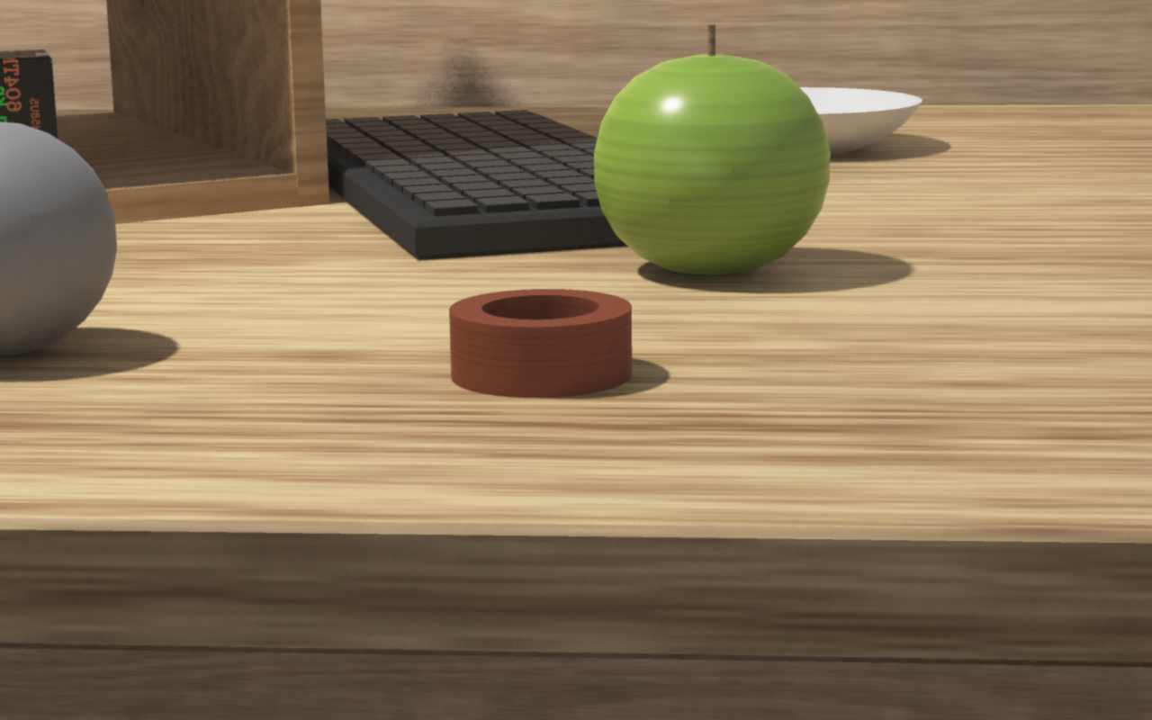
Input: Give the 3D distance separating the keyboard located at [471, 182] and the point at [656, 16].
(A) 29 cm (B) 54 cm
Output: B
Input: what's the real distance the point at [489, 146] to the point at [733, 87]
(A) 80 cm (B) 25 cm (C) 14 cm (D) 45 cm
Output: B
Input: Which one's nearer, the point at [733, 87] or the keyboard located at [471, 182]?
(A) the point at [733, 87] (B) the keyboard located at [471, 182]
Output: A
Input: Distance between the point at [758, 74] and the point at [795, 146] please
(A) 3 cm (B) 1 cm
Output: A
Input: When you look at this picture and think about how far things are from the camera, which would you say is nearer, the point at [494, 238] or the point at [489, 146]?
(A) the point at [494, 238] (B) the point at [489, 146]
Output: A
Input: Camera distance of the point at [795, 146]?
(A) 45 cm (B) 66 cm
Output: B
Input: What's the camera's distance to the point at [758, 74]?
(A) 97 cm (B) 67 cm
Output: B
